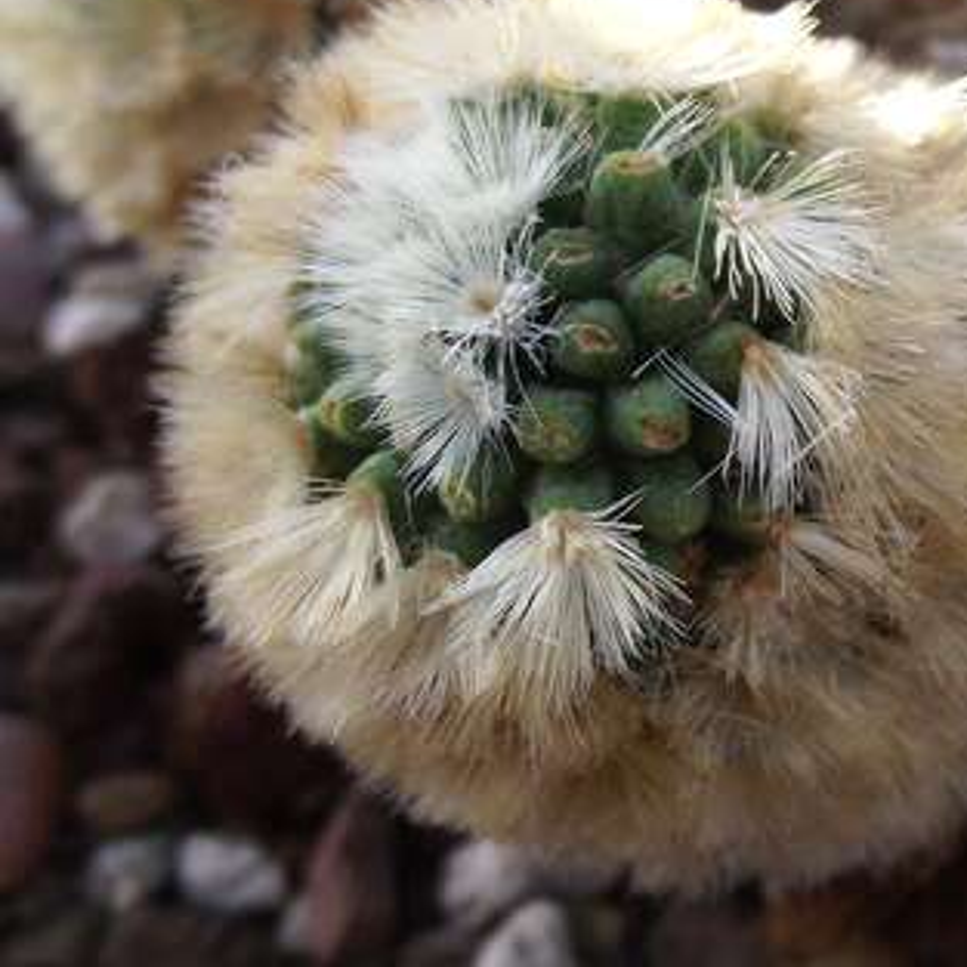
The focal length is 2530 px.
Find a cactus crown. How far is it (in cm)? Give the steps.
Location: (579, 356)
Edge pixels: (455, 634), (727, 115)
Span in the image = sqrt((727 - 455)^2 + (634 - 115)^2) = 586 px
Physical span: about 2.1 cm
Depth = focal length * physical span / span in the image = 2530 * 2.1 / 586 = 9.1 cm
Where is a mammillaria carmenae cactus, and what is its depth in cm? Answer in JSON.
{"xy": [650, 424], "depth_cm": 9.0}
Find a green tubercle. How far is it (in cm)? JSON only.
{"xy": [637, 202], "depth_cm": 9.2}
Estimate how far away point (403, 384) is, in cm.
9.1
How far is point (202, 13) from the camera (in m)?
0.128
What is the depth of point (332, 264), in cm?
9.6
